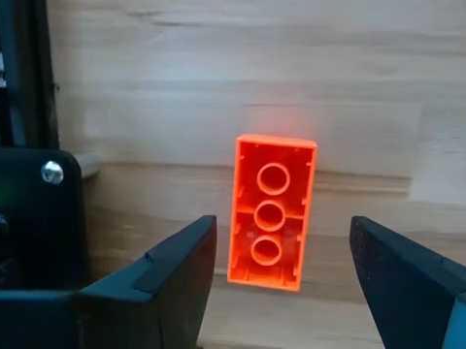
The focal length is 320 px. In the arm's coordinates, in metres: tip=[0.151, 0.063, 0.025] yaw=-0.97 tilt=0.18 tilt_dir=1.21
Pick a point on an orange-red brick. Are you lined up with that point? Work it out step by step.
Orange-red brick: at (273, 209)
Where the gripper would land: (290, 211)
Error right in the picture ~ -0.007 m
Error up in the picture ~ 0.001 m
Picture right, in the arm's axes = (cos(yaw), sin(yaw)) = (cos(-0.97), sin(-0.97)) = (0.565, -0.825)
Picture up, in the arm's axes = (-sin(yaw), cos(yaw)) = (0.825, 0.565)
Move = error right * picture right + error up * picture up = -0.007 * (0.565, -0.825) + 0.001 * (0.825, 0.565) = (-0.003, 0.006) m
Goal = tip + move = (0.151, 0.063) + (-0.003, 0.006) = (0.148, 0.069) m
Distance to move = sqrt((-0.003)**2 + 0.006**2) = 0.007 m
Lined up (within 0.02 m)? 0.007 < 0.02, so yes
